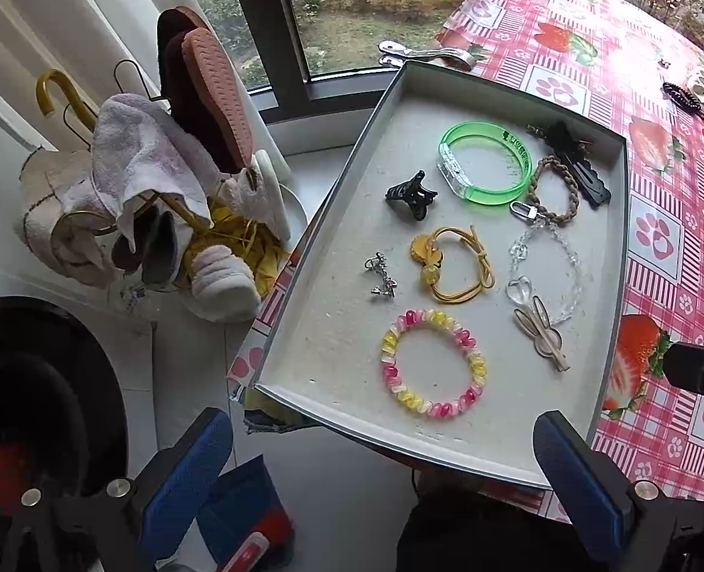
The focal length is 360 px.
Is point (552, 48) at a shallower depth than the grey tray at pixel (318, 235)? no
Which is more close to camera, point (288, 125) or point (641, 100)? point (641, 100)
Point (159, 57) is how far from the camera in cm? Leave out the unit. 41.0
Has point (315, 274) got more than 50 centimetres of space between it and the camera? no
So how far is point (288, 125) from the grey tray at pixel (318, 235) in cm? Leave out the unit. 75.0
